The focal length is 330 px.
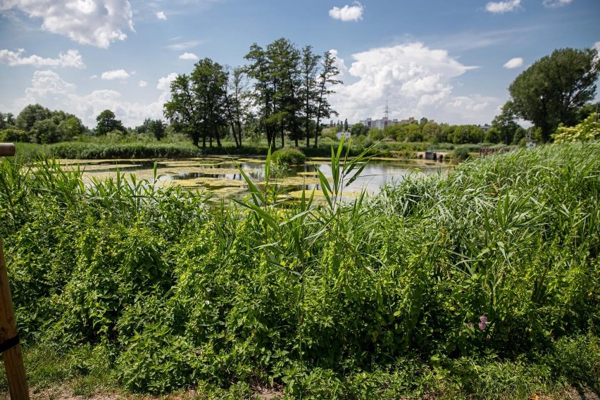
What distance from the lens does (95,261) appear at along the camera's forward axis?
2.62 m

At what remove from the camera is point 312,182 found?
1347cm

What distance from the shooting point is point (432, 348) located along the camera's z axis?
228 centimetres

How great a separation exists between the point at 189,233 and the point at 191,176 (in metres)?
13.0

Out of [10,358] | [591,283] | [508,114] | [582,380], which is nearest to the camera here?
[10,358]

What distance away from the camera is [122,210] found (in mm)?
3396

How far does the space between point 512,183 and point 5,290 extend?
17.4ft

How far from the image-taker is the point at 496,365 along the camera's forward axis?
2.23 metres

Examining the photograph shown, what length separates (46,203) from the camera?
11.1 ft

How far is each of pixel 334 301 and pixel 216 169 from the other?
16.8m

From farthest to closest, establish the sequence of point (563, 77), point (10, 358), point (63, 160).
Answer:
point (563, 77) > point (63, 160) > point (10, 358)

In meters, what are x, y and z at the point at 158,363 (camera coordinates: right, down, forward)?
(-0.92, 1.07, 2.14)

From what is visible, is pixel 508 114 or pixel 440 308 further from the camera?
pixel 508 114

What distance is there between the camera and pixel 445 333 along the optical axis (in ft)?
7.37

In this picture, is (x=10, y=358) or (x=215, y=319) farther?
(x=215, y=319)

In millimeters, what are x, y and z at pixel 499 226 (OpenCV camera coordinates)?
(1654, 219, 2711)

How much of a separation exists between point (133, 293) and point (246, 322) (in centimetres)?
110

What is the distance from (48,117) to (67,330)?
60995 millimetres

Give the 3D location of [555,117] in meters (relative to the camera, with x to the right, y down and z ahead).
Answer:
(30.98, -9.96, 39.72)

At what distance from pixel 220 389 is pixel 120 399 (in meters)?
0.60

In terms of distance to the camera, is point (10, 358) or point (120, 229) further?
point (120, 229)

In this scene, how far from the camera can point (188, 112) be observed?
125ft

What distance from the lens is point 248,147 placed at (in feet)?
114
